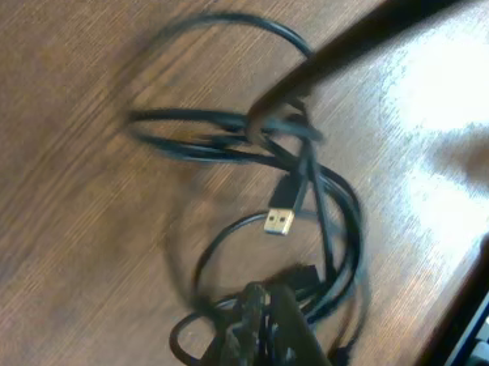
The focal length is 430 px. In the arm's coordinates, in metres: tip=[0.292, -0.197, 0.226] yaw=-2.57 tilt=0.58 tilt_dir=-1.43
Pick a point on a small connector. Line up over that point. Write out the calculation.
Small connector: pixel (288, 187)
Spot straight below the gripper: (191, 217)
Offset right in the picture ~ 0.078 m
Offset up in the picture ~ 0.023 m
Picture right, in the arm's axes = (cos(yaw), sin(yaw)) = (cos(-2.57), sin(-2.57)) = (-0.841, -0.541)
Picture up, in the arm's axes = (-sin(yaw), cos(yaw)) = (0.541, -0.841)
Move = offset right * picture right + offset up * picture up = 0.078 * (-0.841, -0.541) + 0.023 * (0.541, -0.841) = (-0.053, -0.062) m
Target = tip + move = (0.292, -0.197) + (-0.053, -0.062) = (0.239, -0.259) m
Distance to move = sqrt((-0.053)**2 + (-0.062)**2) = 0.082 m
Already lined up (within 0.02 m)? 0.082 >= 0.02, so no
